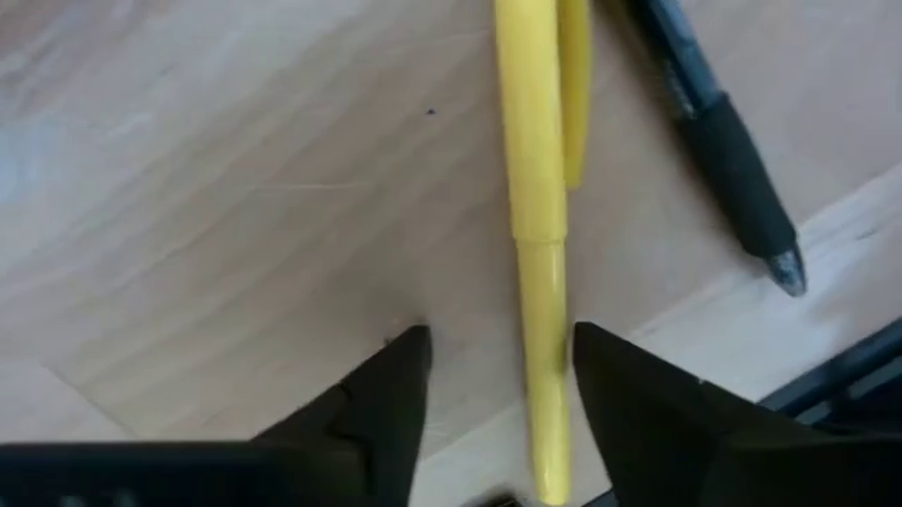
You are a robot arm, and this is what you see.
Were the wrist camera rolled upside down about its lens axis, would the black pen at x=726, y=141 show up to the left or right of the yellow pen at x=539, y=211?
left

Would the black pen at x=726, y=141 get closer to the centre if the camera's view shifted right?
yes

